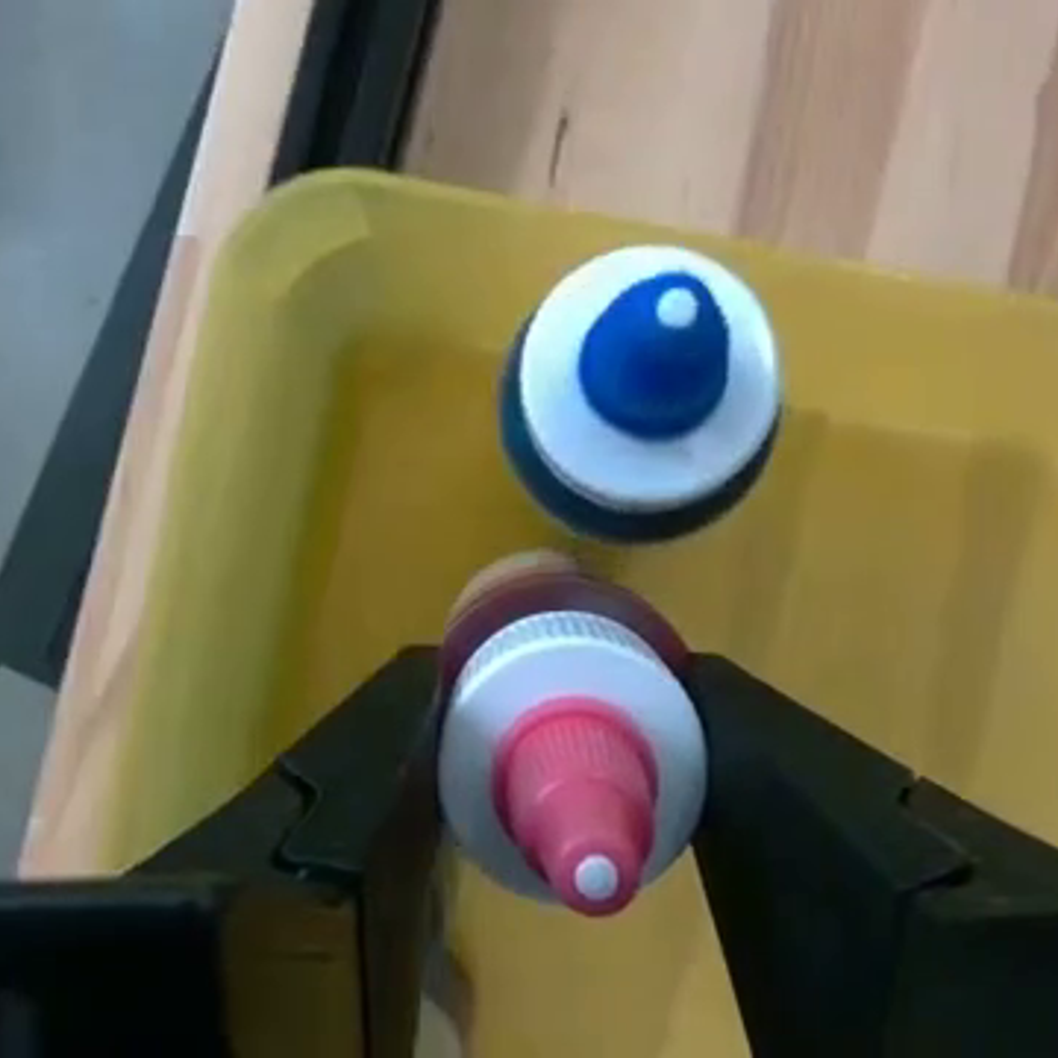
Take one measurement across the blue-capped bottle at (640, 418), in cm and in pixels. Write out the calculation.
Real size ~ 3.3 cm
Endpoints: (640, 248), (640, 542)
Size in the image = 542 - 248 = 294 px
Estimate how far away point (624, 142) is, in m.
0.196
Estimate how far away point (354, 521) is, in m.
0.197
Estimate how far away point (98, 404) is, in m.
0.571
